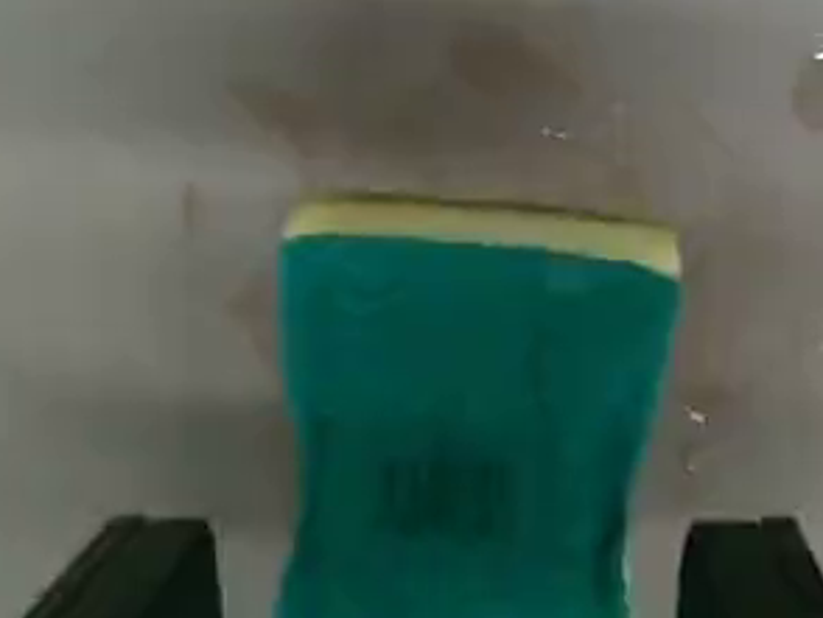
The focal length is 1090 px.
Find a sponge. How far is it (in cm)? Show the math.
Location: (477, 348)
Endpoints: (303, 473), (629, 499)
Size in the image = √((629 − 303)² + (499 − 473)²) = 327 px
Actual size ≈ 5.7 cm
Distance = focal length × actual size / size in the image = 1090 × 5.7 / 327 = 19.0 cm
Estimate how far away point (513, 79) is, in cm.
19.8
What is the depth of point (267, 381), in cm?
21.4
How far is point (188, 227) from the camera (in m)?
0.20
